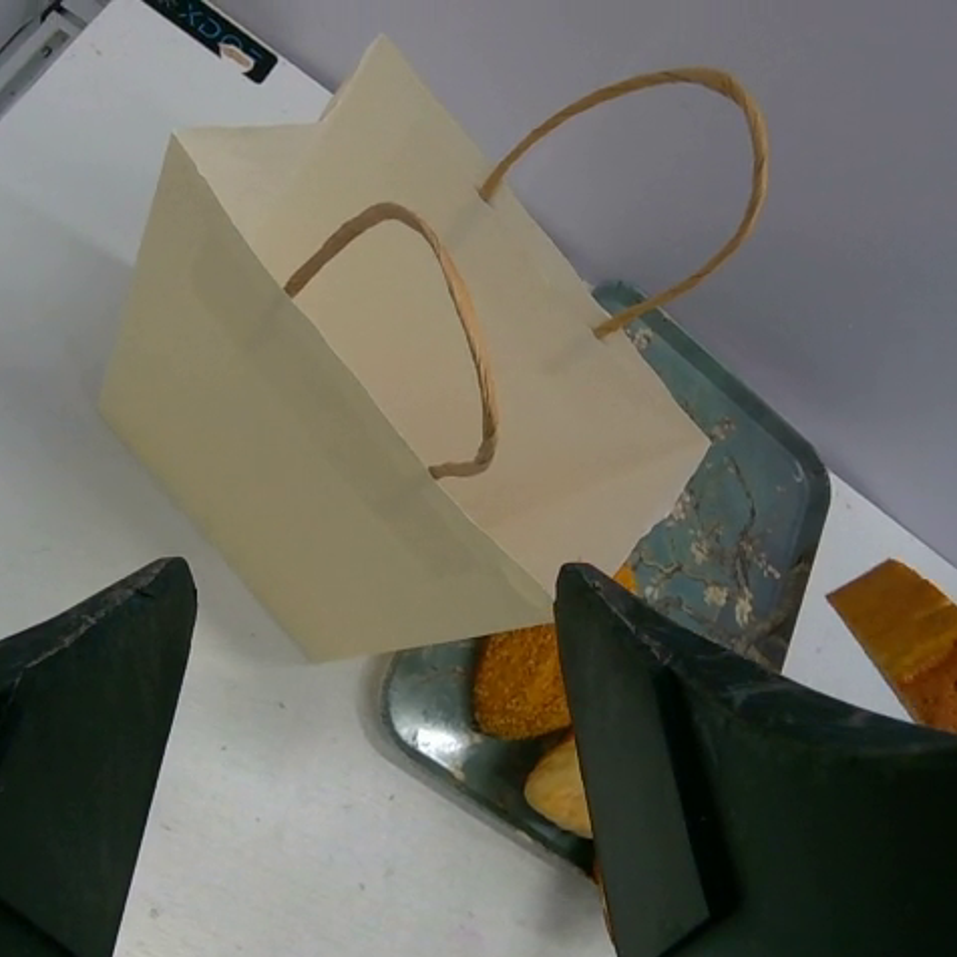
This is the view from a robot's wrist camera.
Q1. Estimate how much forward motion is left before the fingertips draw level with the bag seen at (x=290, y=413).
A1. Around 147 mm

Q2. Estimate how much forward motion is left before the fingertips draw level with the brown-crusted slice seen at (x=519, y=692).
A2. Around 145 mm

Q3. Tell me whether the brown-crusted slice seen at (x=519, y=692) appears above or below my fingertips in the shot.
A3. Below

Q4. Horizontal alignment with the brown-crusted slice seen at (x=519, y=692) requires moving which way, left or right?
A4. Right

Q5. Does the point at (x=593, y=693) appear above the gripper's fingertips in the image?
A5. No

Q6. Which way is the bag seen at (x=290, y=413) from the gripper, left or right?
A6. Left

